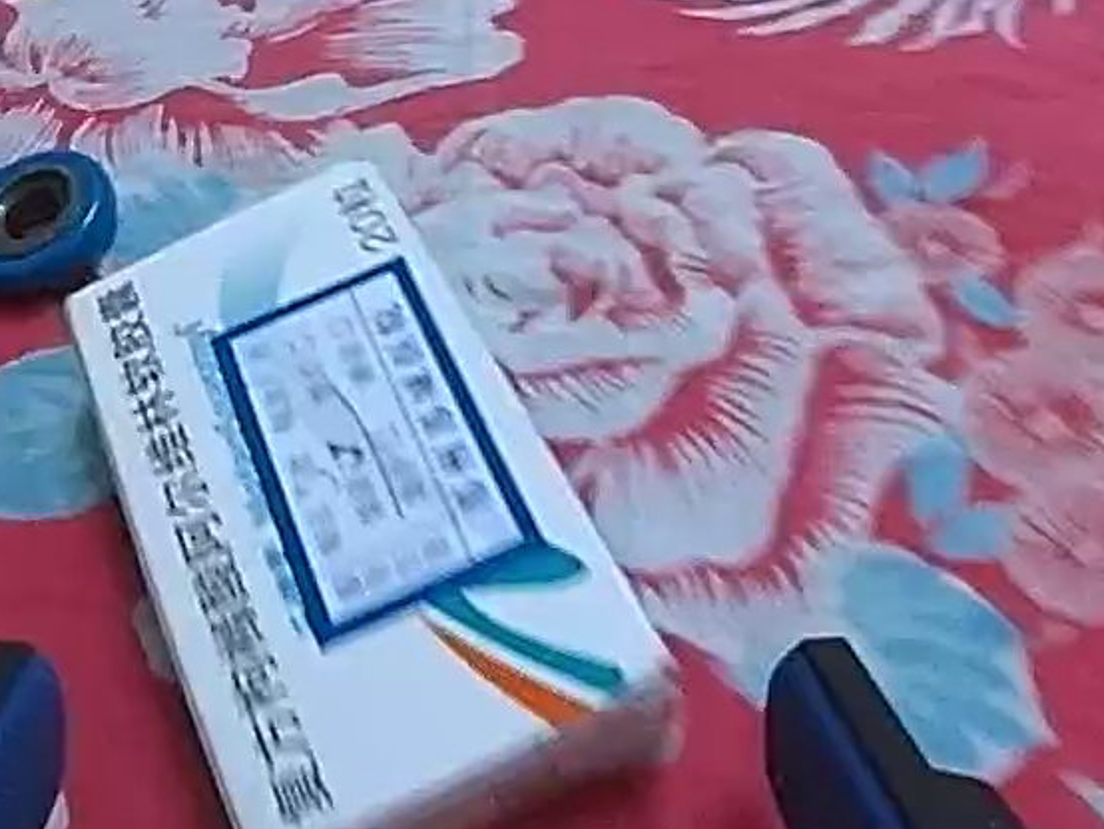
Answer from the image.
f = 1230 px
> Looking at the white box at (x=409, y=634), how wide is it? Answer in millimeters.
Measured across, the white box at (x=409, y=634) comes to 49mm.
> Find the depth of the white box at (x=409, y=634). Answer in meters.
The range from the camera to the white box at (x=409, y=634) is 0.129m.
